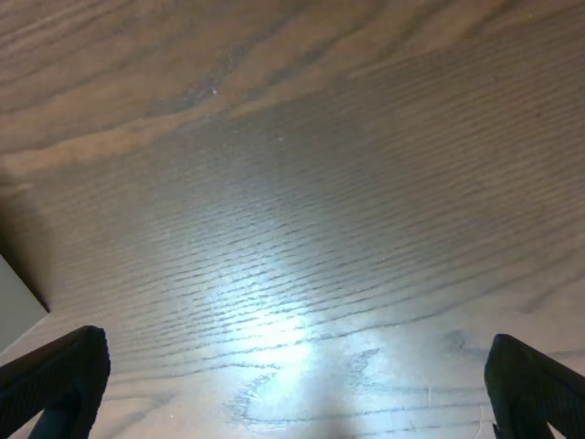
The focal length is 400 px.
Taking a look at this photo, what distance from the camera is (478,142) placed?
9.18 inches

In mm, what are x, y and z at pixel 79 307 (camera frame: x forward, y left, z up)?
(290, 157, -65)

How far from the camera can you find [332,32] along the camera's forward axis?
220 millimetres

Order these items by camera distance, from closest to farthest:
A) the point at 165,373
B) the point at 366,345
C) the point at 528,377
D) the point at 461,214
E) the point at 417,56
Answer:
1. the point at 528,377
2. the point at 417,56
3. the point at 461,214
4. the point at 366,345
5. the point at 165,373

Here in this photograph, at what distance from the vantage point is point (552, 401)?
71mm

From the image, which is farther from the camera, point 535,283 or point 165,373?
point 165,373

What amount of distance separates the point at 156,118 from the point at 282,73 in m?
0.08

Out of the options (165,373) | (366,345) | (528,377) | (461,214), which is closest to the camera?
(528,377)

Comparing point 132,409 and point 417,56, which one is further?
point 132,409

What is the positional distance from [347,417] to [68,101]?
11.61 inches

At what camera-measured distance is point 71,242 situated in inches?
10.76

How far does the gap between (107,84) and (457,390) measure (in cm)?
31.6

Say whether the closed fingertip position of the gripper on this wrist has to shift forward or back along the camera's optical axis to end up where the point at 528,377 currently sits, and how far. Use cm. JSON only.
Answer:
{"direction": "back", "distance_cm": 1.7}

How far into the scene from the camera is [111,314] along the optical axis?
28.9cm

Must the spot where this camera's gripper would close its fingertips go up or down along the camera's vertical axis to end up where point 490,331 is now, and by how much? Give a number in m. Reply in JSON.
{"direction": "down", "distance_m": 0.042}

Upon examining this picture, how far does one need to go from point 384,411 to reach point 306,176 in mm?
190

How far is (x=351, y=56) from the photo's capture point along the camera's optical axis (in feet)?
0.73

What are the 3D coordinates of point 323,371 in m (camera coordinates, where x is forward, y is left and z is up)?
(0.291, -0.023, -0.112)

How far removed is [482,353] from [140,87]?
287 millimetres

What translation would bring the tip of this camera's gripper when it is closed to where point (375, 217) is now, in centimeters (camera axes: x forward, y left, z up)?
(15.7, -5.3, 3.6)

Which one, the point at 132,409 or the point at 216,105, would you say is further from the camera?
the point at 132,409

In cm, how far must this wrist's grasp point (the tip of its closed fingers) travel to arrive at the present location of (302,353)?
20.3

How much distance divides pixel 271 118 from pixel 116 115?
0.10 metres

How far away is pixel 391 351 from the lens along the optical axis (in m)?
0.28

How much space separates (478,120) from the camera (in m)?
0.23

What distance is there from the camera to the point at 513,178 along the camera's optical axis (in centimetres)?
23.8

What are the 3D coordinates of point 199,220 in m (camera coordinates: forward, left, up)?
(0.261, 0.062, 0.000)
